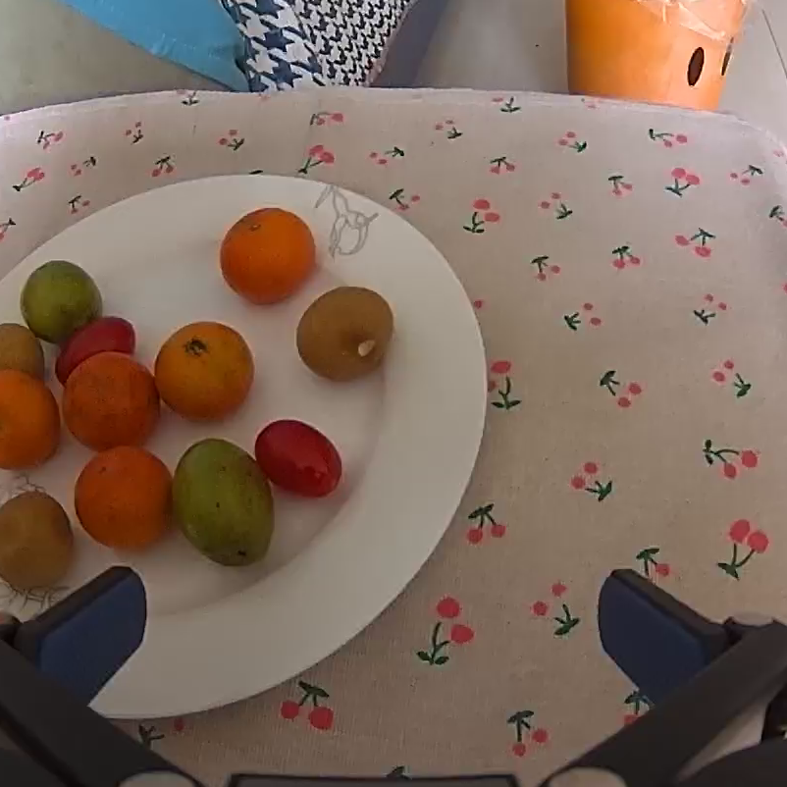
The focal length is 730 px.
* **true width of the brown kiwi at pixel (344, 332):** 1.2 inches
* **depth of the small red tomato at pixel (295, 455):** 7.9 inches
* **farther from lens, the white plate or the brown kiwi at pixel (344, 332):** The brown kiwi
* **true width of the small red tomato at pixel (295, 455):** 1.0 inches
